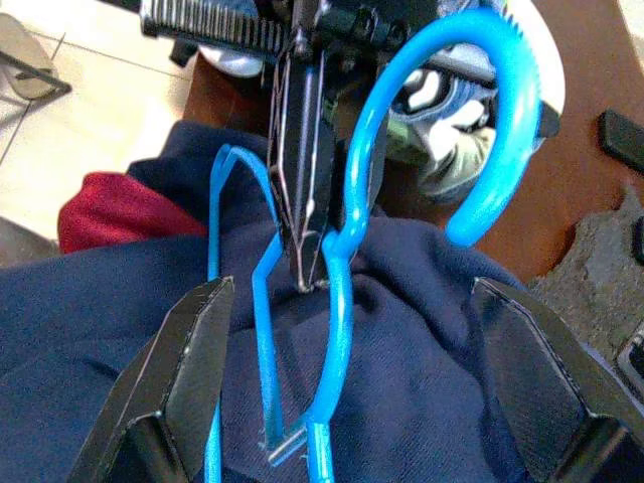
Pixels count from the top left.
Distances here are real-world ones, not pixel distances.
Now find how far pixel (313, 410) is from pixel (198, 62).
343 millimetres
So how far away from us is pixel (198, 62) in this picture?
362 millimetres
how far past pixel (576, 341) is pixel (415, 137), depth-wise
209 millimetres
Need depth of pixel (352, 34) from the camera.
109 millimetres
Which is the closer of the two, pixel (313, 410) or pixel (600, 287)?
Pixel (313, 410)
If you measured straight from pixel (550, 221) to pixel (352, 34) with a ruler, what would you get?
365 millimetres
